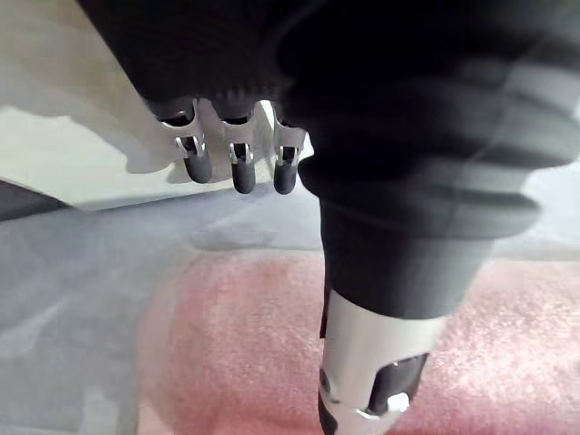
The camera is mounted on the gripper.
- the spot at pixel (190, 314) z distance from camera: 0.173 m
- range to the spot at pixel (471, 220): 0.050 m
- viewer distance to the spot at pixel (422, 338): 0.065 m
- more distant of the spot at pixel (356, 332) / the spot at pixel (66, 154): the spot at pixel (66, 154)
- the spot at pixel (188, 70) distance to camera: 0.069 m
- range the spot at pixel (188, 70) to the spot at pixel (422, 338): 0.087 m
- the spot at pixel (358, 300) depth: 0.066 m
